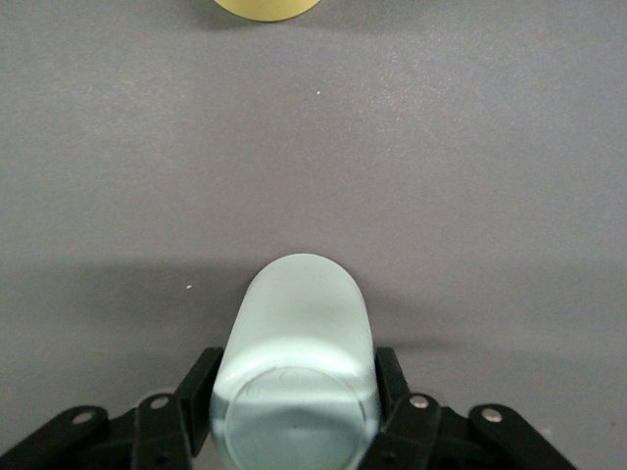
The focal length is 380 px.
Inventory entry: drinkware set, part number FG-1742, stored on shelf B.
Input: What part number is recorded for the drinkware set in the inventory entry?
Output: The recorded part number is FG-1742.
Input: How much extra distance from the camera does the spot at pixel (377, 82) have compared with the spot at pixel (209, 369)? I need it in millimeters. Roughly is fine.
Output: Approximately 52 mm.
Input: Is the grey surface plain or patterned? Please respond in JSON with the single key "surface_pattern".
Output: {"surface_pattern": "plain"}
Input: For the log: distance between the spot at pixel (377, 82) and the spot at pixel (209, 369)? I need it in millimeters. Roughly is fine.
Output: Estimated: 154 mm.
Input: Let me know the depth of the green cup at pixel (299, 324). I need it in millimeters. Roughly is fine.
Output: Close to 125 mm.
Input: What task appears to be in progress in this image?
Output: Gripping a pale green cup-like object
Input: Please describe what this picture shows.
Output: A black gripper holds a pale green, cup-like object over a plain grey surface, with part of a yellow rounded object visible at the top edge.
